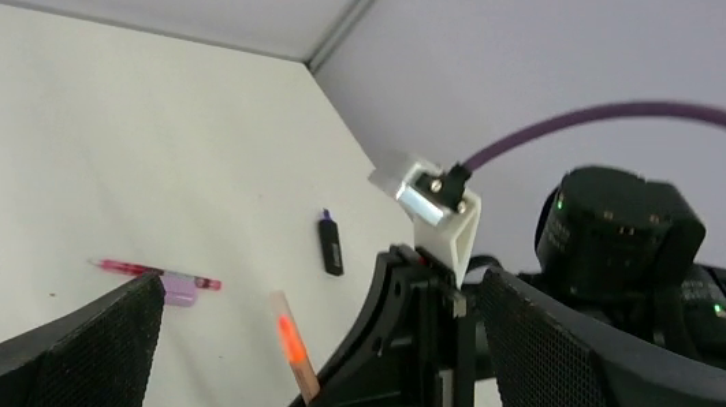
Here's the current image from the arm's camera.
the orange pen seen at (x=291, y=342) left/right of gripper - left
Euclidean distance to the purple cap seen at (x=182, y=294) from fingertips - 34.8 centimeters
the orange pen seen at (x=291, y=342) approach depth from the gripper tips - 6.2 centimeters
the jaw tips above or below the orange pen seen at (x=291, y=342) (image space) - above
